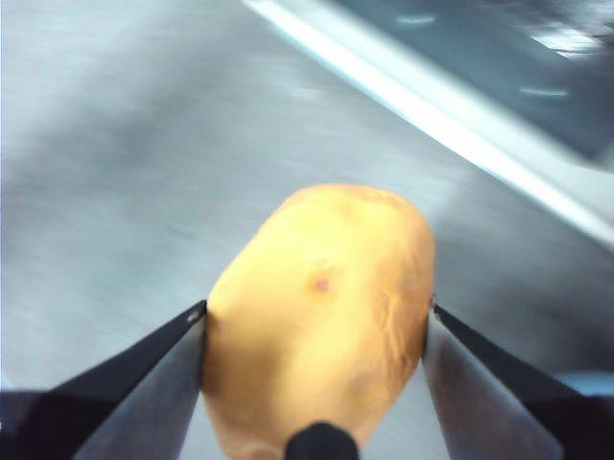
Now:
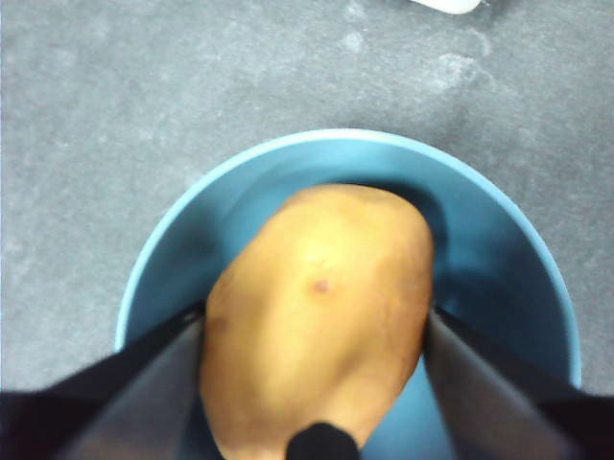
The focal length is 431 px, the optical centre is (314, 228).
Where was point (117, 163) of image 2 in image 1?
hidden
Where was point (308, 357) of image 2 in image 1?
moved
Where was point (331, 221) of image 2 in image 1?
moved
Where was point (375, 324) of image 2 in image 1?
moved
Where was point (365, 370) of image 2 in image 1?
moved
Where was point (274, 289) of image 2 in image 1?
moved
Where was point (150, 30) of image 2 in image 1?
[460, 234]
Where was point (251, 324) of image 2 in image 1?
moved
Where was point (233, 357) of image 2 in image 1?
moved
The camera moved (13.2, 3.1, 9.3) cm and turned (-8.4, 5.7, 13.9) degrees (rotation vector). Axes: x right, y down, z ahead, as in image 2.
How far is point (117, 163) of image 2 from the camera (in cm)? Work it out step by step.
Same point in image 1: hidden, so can't triangulate
Estimated depth ≈ 18.6 cm
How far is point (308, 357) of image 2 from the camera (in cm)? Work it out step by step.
Same point in image 1: it moved, so can't triangulate
Estimated depth ≈ 9.5 cm
